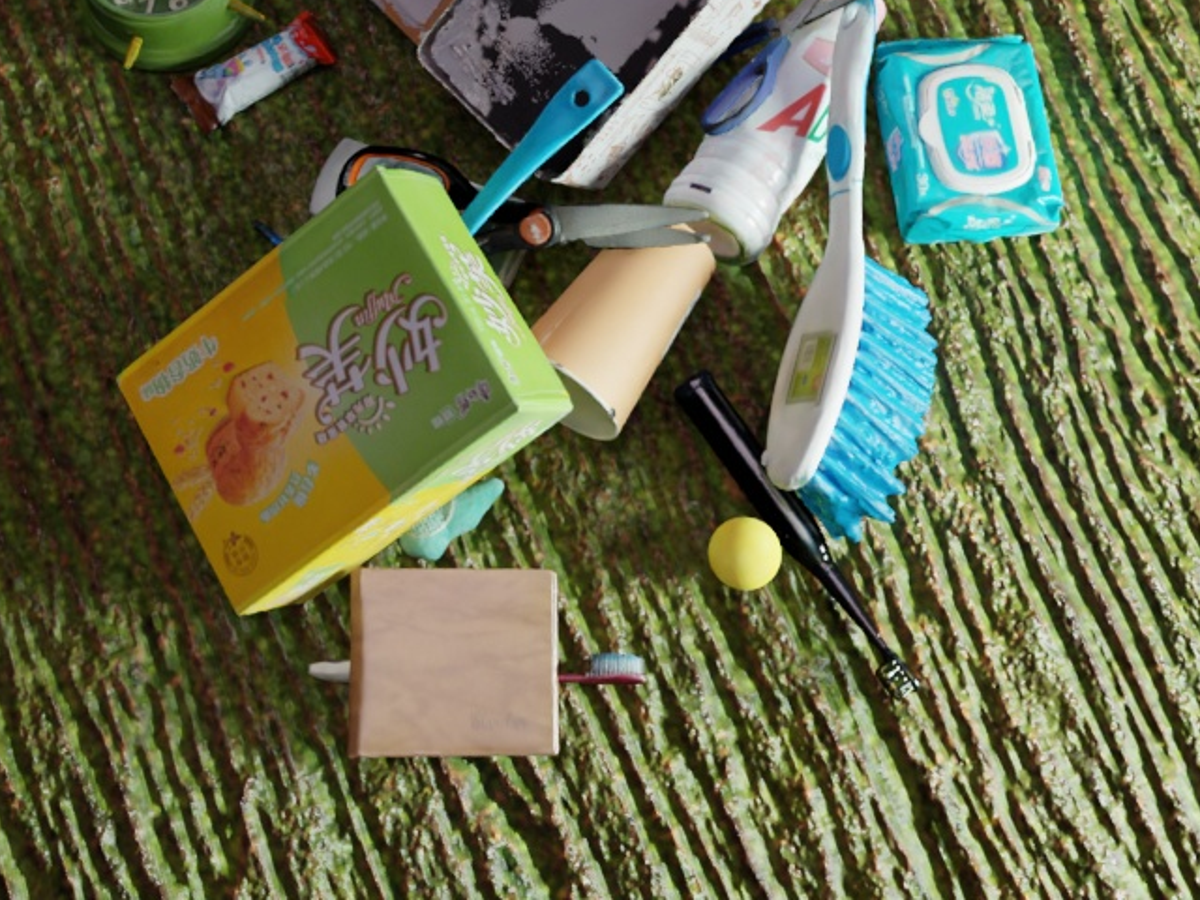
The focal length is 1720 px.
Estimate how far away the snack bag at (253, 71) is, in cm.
108.7
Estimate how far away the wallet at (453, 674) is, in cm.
93.6
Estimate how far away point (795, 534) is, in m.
0.960
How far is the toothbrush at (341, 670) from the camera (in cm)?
95.3
